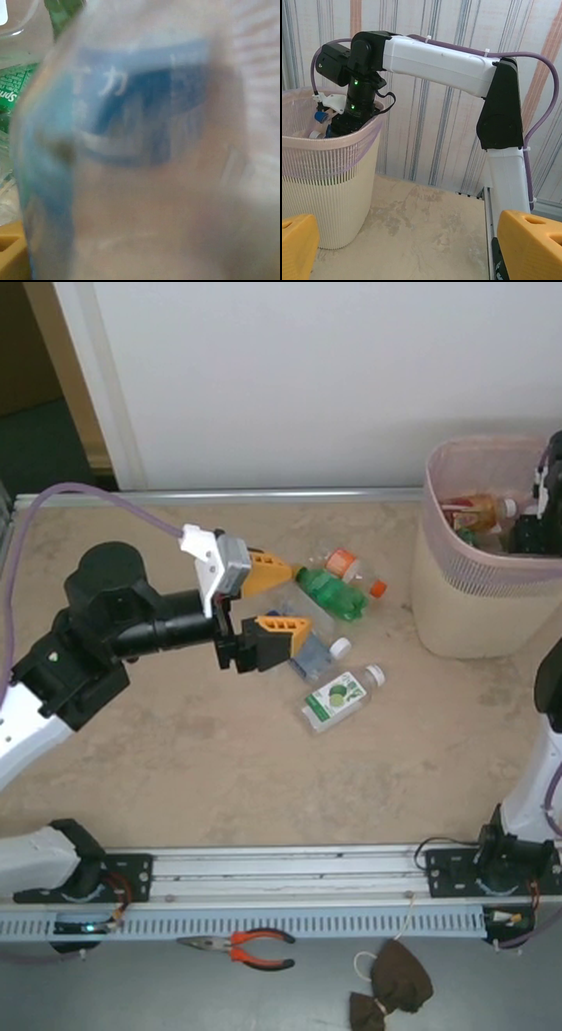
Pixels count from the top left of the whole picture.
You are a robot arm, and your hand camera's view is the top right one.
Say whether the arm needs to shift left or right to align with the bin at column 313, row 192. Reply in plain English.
Hmm, left.

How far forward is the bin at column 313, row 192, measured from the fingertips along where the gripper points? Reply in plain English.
Looks like 0.265 meters.

